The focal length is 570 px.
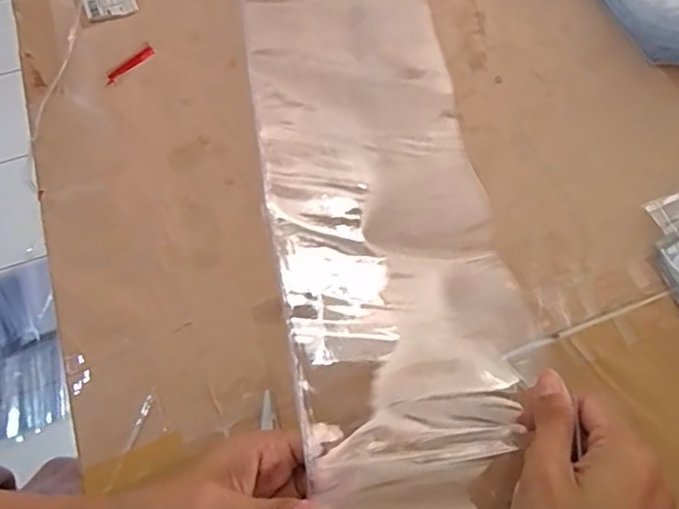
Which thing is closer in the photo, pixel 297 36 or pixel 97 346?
pixel 97 346

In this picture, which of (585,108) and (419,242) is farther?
(585,108)

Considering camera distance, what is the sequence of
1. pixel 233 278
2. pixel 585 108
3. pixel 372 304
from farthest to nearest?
pixel 585 108
pixel 233 278
pixel 372 304

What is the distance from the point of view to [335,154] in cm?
36.3

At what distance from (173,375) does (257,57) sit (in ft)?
0.71

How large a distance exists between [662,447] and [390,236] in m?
0.19

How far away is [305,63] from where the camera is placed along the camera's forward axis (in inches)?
15.68

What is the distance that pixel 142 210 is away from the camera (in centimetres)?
38.6

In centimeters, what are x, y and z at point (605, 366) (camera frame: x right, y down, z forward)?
(15.1, 6.3, 32.8)

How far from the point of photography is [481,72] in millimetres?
417

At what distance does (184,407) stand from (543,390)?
0.636ft

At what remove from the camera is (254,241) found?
1.206 ft

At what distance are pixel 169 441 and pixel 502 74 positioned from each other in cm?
33.2

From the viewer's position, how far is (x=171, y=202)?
1.269 ft

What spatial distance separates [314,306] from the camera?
30.1 centimetres

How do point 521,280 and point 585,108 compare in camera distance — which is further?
point 585,108

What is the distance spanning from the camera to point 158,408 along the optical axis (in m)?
0.33

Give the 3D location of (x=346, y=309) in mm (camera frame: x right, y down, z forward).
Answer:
(4, 29, 310)

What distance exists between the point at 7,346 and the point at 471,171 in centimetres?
116.0

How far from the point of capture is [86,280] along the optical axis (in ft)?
1.20

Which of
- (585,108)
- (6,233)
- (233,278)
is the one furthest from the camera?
(6,233)

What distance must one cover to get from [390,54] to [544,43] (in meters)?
0.12

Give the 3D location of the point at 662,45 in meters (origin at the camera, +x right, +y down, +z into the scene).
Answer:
(0.237, -0.153, 0.403)
